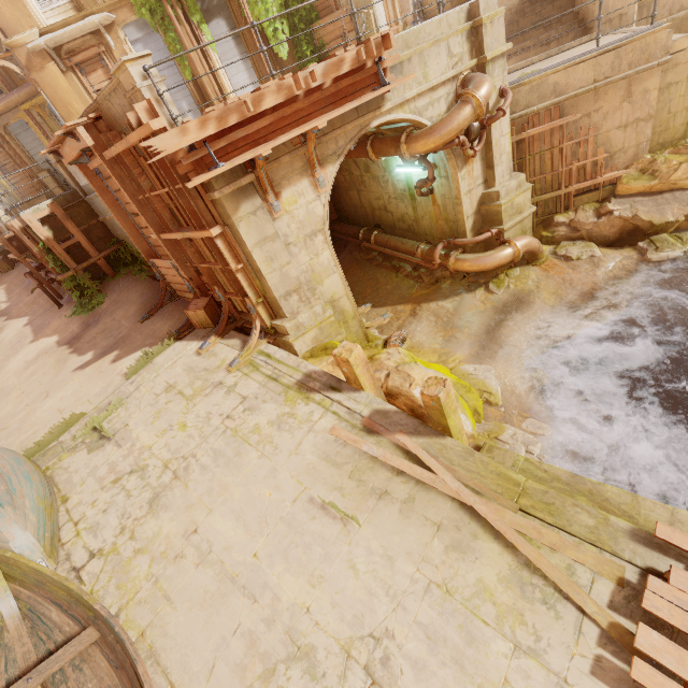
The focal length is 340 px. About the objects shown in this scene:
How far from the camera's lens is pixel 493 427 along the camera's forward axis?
271 inches

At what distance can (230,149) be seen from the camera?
6188 millimetres

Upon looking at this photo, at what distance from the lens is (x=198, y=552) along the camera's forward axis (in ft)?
17.3

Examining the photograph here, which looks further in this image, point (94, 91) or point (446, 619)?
point (94, 91)

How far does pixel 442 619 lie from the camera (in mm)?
4117

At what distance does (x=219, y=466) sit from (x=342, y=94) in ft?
24.4

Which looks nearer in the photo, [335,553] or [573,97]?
[335,553]

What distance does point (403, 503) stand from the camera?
517 centimetres

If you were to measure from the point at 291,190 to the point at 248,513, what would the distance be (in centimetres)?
616

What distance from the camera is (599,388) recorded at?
762 cm

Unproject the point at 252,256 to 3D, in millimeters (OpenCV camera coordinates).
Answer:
(-1912, -1823, 7156)

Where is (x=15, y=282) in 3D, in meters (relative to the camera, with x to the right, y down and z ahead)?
(-15.44, -2.91, 16.17)

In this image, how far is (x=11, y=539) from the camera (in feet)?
16.6

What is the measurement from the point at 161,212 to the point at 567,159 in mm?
10874

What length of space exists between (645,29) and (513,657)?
41.7 ft

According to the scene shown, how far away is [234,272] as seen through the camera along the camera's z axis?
734cm

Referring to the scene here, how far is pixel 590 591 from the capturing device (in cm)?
404

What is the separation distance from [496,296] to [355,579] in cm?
841

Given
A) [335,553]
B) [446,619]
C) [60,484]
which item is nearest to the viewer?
[446,619]

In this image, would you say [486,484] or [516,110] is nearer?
[486,484]

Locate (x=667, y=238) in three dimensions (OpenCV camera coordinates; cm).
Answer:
(877, -288, 934)

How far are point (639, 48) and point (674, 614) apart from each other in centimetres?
1151

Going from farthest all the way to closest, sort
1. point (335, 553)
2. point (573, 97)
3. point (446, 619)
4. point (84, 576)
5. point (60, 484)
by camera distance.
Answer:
point (573, 97) > point (60, 484) > point (84, 576) > point (335, 553) > point (446, 619)
